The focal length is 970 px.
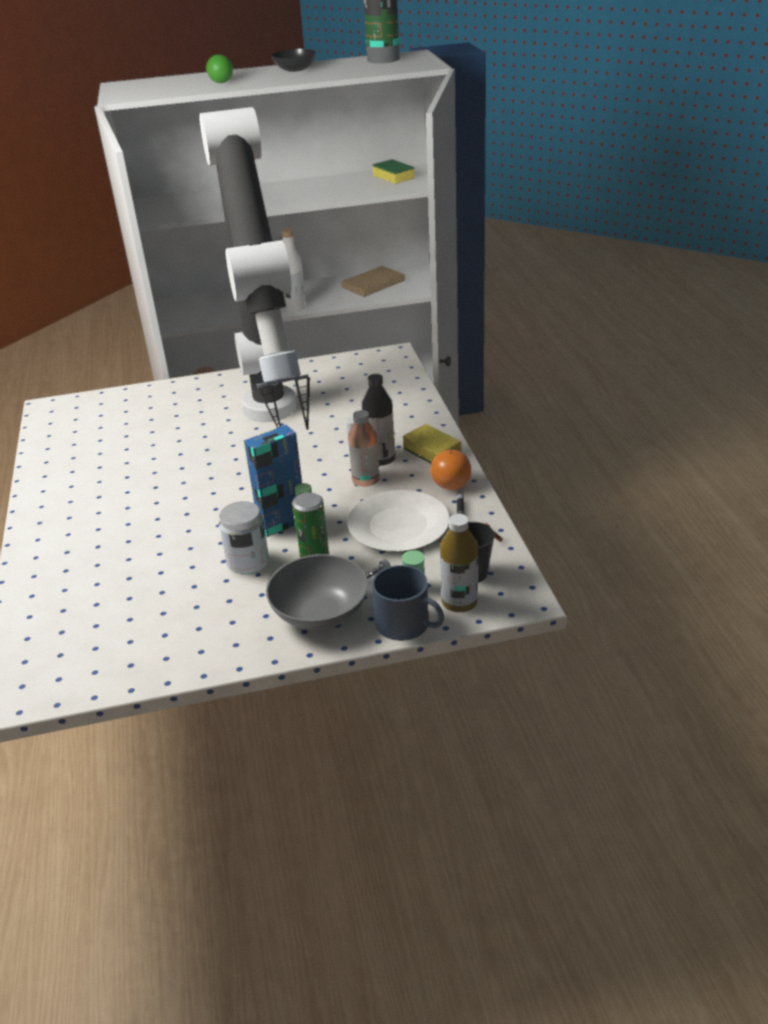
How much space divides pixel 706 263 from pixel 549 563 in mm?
2378

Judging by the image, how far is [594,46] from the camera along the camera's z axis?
4411mm

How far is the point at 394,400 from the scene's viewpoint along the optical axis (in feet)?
7.179

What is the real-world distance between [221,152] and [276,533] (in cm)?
71.6

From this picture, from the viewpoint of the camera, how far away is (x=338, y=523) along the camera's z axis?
1.822 meters

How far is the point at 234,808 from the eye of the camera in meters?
2.179

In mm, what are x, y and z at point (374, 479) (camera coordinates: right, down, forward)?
(-19, -64, 1914)

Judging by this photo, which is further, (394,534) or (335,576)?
(394,534)

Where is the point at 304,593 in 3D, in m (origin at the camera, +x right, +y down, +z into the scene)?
(-0.135, 0.139, 1.652)

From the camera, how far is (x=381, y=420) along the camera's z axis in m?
1.912

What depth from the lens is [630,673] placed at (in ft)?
8.024

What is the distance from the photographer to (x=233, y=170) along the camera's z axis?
5.836 feet

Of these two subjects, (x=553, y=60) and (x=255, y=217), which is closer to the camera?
(x=255, y=217)

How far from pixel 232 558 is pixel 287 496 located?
0.540 feet

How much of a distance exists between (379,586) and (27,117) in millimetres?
3291

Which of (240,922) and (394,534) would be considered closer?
(394,534)

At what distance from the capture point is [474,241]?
3148 mm
